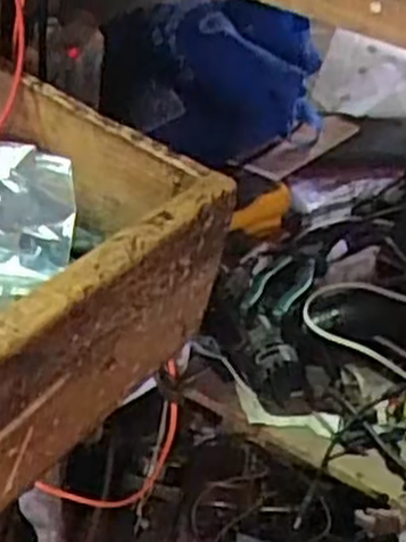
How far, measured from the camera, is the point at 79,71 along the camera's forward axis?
692 mm

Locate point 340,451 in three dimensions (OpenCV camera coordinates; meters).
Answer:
(0.118, 0.155, 0.754)

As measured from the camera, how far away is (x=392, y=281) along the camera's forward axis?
82.1cm

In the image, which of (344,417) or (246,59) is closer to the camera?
(344,417)

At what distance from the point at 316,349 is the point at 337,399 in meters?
0.053

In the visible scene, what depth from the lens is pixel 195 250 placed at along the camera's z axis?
0.492 meters

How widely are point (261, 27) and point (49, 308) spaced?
22.48 inches

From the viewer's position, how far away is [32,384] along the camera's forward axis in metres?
0.406

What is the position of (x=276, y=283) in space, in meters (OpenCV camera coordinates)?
(0.072, 0.012, 0.857)

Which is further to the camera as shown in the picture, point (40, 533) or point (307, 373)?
point (40, 533)

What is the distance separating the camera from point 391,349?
0.799 metres

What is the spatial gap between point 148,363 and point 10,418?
0.447 feet

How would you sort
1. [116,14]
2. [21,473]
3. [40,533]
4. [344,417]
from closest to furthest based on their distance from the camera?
1. [21,473]
2. [344,417]
3. [40,533]
4. [116,14]

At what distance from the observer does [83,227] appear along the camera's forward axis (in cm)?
57.3

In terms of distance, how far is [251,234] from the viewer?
0.926 meters

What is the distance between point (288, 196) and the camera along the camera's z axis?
95.2cm

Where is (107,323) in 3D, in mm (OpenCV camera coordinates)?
(-49, 27, 446)

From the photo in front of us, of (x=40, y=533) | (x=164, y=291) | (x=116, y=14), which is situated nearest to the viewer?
(x=164, y=291)

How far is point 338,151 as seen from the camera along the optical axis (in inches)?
38.50

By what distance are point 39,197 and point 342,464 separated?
0.377m

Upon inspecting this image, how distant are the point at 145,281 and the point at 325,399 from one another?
373mm

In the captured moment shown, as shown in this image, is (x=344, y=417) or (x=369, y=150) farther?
(x=369, y=150)

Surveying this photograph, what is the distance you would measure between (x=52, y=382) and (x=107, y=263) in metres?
0.064
